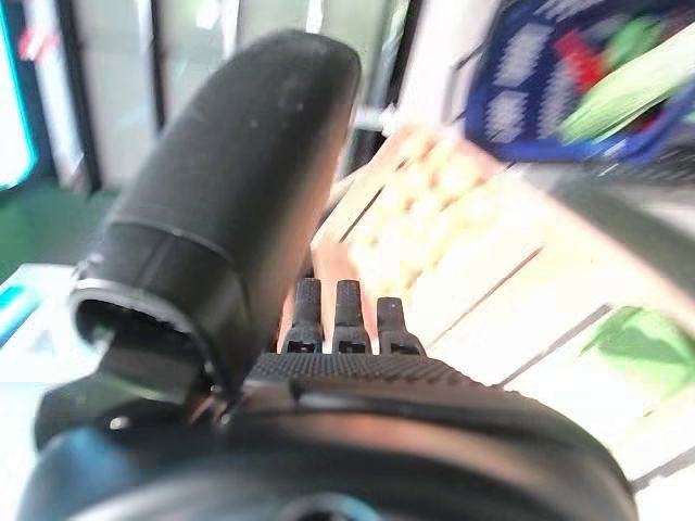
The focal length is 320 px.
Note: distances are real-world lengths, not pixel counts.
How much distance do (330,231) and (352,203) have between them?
0.075 metres

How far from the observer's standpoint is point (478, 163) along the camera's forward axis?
42.7 cm

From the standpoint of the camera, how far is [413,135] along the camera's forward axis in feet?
1.993

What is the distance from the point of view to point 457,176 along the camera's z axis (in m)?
0.460

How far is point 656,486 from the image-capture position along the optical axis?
241mm

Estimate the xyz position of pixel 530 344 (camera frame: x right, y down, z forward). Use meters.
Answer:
(0.233, 0.092, 0.361)

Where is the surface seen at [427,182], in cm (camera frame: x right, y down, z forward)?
(17.5, -12.6, 52.7)

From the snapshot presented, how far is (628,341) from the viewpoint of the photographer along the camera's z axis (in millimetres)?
243

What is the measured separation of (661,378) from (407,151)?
478 mm

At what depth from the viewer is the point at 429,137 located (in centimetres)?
55.6

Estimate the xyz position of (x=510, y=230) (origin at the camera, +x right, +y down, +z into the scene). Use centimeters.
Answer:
(19.0, -3.0, 32.4)

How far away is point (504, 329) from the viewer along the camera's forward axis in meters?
0.389

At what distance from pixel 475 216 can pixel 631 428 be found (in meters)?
0.255

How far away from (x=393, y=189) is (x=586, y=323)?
0.364m

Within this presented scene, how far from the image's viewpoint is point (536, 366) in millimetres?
349

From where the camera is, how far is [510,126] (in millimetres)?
613
